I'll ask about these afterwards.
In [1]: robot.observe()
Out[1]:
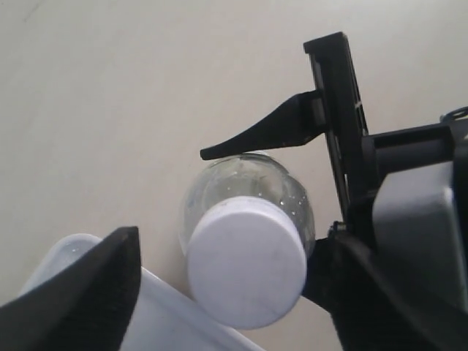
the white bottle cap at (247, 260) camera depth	11.3 cm
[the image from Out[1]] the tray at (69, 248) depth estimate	33.2 cm
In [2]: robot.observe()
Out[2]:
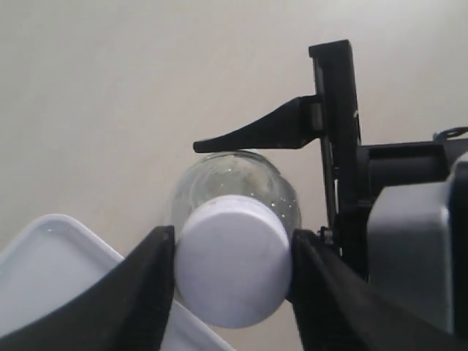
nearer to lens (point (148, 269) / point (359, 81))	point (148, 269)
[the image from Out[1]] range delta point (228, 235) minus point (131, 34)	-26.2 cm
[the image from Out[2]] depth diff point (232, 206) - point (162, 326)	4.2 cm
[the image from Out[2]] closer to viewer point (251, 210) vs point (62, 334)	point (62, 334)
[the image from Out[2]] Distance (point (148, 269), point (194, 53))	31.3 cm
